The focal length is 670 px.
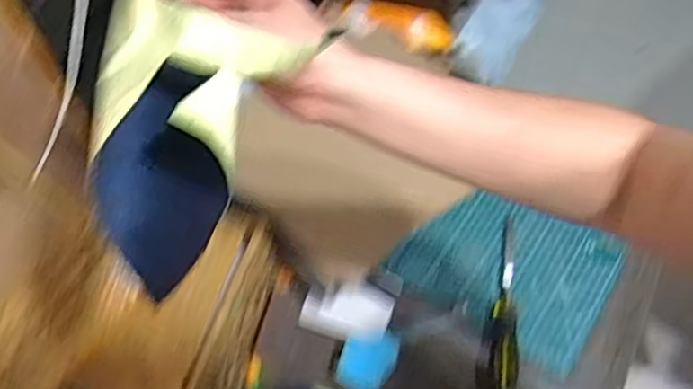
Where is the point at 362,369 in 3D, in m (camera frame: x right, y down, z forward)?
(0.020, 0.214, 0.819)

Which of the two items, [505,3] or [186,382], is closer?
[186,382]

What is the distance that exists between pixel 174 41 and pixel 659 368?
4.944ft

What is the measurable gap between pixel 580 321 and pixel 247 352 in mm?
423

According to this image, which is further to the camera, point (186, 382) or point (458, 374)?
point (458, 374)

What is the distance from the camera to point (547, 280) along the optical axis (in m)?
0.89

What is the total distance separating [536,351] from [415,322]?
6.07 inches

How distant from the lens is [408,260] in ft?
3.00

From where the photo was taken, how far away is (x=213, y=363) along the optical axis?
0.73 meters

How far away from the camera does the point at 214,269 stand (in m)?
0.75

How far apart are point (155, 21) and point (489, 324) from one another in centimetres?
64.3

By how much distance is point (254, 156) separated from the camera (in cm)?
79.9

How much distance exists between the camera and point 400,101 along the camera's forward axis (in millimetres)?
431

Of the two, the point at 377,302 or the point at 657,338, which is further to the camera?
the point at 657,338

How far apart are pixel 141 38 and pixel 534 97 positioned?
0.856ft

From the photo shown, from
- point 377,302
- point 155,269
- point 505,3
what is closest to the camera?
point 155,269

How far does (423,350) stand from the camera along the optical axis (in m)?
0.83

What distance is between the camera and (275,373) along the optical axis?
0.84 meters

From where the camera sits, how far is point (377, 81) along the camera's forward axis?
0.42 meters

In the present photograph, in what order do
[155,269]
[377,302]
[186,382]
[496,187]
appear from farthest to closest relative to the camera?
[377,302] → [186,382] → [496,187] → [155,269]

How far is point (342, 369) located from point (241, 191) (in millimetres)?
253

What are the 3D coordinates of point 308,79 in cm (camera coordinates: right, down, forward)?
(-2.3, -7.1, 41.1)

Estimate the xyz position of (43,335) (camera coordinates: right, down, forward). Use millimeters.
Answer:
(-284, 132, 624)
